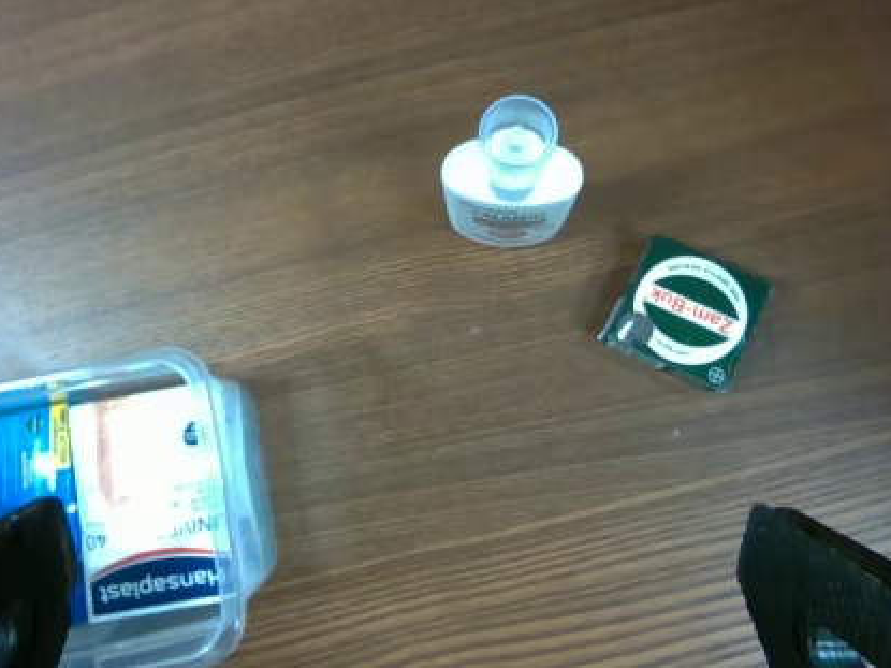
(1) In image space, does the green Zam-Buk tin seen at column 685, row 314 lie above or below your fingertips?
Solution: Above
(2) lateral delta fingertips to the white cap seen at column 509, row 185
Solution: 3.4 cm to the right
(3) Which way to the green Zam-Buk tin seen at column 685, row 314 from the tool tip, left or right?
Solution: Right
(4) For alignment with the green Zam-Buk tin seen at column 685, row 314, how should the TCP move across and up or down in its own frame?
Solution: 13.2 cm to the right, 9.3 cm down
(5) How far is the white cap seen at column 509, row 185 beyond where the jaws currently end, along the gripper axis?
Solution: 21.1 cm
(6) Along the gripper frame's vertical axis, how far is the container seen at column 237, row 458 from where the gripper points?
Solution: 16.2 cm down
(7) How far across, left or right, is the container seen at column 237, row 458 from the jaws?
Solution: 9.9 cm to the left
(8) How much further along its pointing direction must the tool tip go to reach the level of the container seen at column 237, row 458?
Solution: 21.6 cm
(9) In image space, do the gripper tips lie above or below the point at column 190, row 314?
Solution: Below
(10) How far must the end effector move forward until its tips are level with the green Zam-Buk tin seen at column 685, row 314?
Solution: 24.6 cm
